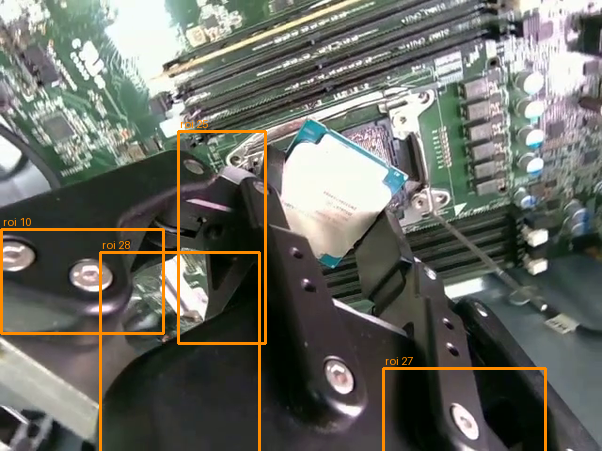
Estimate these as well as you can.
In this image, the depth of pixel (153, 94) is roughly 15.7 cm.
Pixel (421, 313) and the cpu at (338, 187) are 6.1 cm apart.
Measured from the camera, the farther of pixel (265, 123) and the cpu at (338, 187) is pixel (265, 123).
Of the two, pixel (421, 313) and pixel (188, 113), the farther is pixel (188, 113).
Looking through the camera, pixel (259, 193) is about 10.7 cm away.
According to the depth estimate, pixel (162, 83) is 15.6 cm from the camera.
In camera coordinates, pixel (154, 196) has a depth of 8.6 cm.
